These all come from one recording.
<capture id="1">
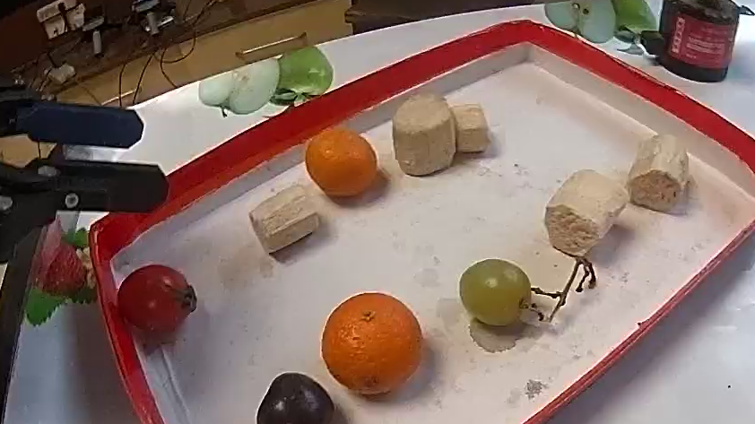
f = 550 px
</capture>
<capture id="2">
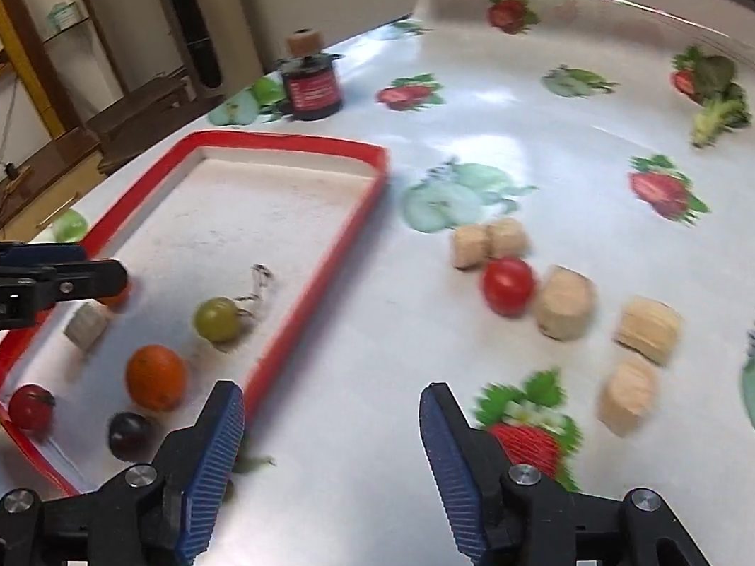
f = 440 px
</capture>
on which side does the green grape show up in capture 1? Right
